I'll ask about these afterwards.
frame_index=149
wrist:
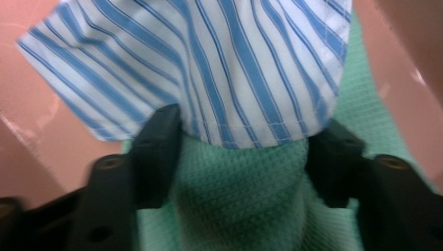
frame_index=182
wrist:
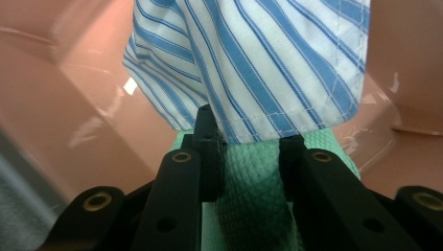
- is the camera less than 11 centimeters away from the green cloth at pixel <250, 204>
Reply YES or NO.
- YES.
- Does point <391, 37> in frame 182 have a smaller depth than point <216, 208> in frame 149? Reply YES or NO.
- NO.
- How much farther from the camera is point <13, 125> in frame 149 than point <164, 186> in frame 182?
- 5.3 centimeters.
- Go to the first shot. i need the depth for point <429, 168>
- Around 11.4 centimeters.
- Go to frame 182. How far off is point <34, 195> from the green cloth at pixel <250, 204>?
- Around 10.3 centimeters.
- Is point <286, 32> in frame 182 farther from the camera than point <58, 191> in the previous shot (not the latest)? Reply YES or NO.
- NO.
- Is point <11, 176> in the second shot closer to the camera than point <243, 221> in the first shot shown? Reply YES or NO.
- NO.
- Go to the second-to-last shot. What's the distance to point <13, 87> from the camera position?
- Around 11.3 centimeters.
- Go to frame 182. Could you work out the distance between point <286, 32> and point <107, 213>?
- Around 7.0 centimeters.
